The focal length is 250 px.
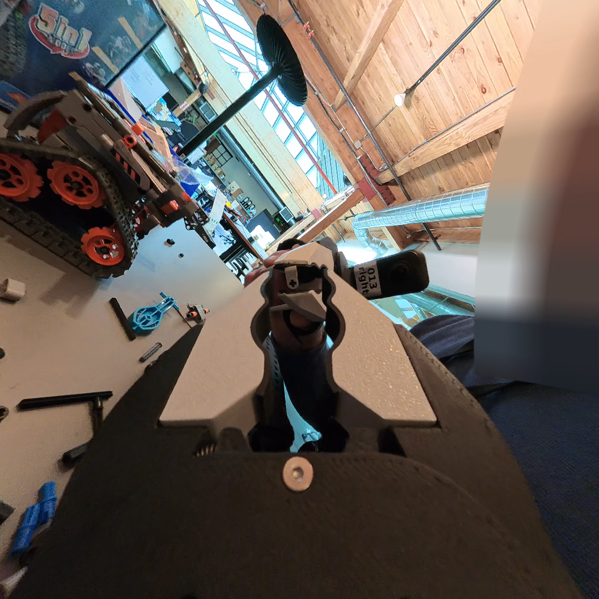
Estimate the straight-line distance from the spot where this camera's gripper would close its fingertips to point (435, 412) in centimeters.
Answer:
10.4

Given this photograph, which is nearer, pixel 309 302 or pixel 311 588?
pixel 311 588

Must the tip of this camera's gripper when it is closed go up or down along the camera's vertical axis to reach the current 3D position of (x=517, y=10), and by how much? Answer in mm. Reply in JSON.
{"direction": "up", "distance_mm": 1899}

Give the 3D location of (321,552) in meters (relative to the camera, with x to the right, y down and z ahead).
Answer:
(0.003, 0.040, 0.040)

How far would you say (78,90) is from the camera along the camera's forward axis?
200mm

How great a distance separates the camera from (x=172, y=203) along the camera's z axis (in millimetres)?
225

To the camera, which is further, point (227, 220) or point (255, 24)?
point (255, 24)

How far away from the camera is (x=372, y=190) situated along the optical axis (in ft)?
13.603

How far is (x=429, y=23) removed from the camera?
2159 millimetres

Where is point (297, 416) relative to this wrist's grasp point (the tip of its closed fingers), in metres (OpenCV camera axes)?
(-0.003, 0.208, 0.262)

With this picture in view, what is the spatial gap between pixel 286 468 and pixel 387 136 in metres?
4.515

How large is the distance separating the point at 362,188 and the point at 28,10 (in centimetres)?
435.6

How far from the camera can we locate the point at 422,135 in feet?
10.157

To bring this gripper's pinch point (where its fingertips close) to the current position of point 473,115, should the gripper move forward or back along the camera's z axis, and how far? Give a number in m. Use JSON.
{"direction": "forward", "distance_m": 2.198}

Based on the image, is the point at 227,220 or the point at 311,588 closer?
the point at 311,588

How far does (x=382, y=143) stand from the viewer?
12.619ft

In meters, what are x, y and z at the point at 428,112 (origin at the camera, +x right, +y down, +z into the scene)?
(1.432, -2.076, 2.789)

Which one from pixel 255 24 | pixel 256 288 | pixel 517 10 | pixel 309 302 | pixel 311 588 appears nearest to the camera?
pixel 311 588

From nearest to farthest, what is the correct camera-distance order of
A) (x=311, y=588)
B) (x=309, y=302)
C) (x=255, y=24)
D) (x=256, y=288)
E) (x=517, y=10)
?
1. (x=311, y=588)
2. (x=256, y=288)
3. (x=309, y=302)
4. (x=517, y=10)
5. (x=255, y=24)

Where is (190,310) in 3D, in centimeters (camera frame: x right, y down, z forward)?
(-14.9, 1.6, 34.5)

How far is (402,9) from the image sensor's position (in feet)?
7.404

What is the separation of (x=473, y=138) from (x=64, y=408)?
119.51 inches

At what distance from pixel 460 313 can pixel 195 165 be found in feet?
17.401

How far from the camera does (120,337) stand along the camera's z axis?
21.6 cm

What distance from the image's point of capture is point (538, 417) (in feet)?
0.673

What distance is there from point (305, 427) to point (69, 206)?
423mm

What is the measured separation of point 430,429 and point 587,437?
22.1 centimetres
